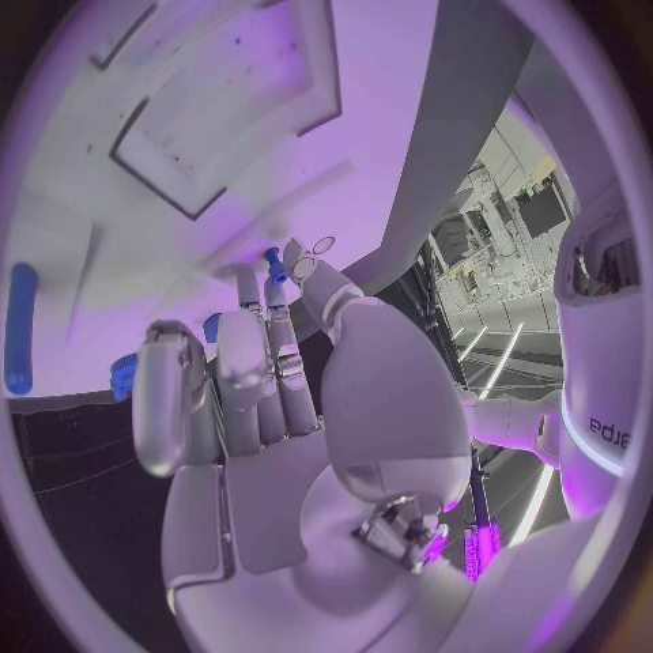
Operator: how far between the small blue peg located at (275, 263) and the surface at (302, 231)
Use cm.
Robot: 2.9 centimetres
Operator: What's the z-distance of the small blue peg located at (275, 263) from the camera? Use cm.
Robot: 12.5 centimetres
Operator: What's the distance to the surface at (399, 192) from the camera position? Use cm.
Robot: 15.1 centimetres
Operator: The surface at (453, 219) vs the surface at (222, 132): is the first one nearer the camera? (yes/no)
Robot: no
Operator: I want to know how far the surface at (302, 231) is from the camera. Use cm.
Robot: 13.2 centimetres
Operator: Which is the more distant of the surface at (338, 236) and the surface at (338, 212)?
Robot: the surface at (338, 236)
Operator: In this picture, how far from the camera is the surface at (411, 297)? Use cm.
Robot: 65.3 centimetres
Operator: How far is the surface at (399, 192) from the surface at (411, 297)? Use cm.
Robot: 57.2 centimetres
